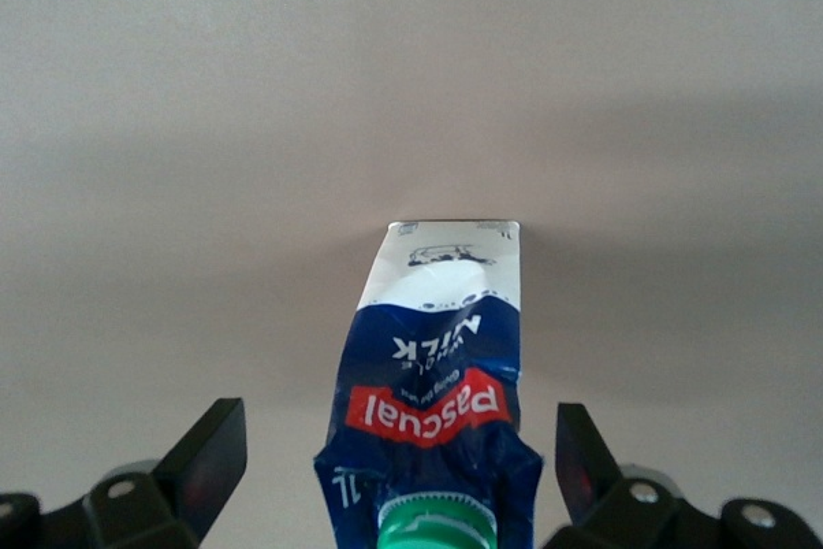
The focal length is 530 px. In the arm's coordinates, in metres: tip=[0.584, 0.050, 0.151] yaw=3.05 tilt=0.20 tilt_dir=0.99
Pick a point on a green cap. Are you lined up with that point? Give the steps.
Green cap: at (429, 520)
Going straight down, the gripper lands at: (406, 415)
Gap right in the image ≈ 0.011 m
Gap up in the image ≈ -0.002 m
Image right, in the arm's axes = (cos(yaw), sin(yaw)) = (cos(3.05), sin(3.05)) = (-0.996, 0.091)
Image up, in the arm's axes = (-sin(yaw), cos(yaw)) = (-0.091, -0.996)
Move = gap right × image right + gap up × image up = 0.011 × (-0.996, 0.091) + (-0.002) × (-0.091, -0.996) = (-0.011, 0.003) m
New position = tip + move = (0.584, 0.050) + (-0.011, 0.003) = (0.573, 0.053) m
Distance to move = √((-0.011)² + 0.003²) = 0.011 m
Lined up (within 0.02 m)? 0.011 < 0.02, so yes
